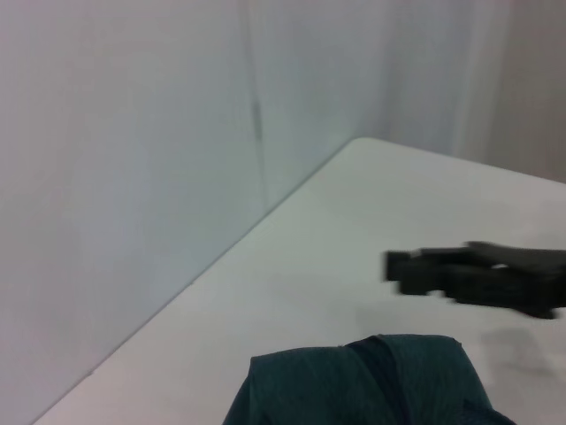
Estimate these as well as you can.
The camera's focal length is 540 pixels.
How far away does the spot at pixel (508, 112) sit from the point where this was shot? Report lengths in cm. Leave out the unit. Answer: 123.2
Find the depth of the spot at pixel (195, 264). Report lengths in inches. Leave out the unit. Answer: 21.2
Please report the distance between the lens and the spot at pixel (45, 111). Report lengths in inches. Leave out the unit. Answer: 13.5
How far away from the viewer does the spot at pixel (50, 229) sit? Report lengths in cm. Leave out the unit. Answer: 37.8
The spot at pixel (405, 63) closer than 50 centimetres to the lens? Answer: No.
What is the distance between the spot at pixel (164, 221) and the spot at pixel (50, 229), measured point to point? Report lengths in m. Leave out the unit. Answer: 0.113
